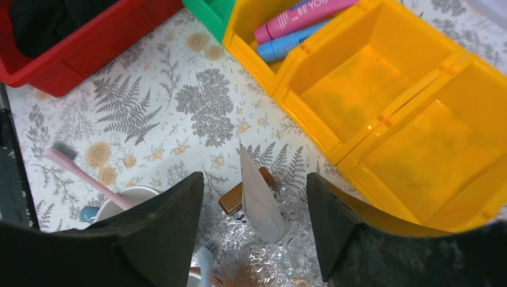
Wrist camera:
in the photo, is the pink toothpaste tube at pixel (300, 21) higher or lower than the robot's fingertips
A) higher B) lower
A)
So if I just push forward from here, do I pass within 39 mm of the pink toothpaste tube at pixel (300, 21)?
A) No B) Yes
A)
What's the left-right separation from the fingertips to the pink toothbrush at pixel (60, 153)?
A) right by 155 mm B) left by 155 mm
B)
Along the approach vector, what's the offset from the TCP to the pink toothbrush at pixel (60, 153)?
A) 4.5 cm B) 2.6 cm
A)
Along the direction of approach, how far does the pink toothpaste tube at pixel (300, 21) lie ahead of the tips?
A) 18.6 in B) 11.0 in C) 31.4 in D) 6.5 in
B)
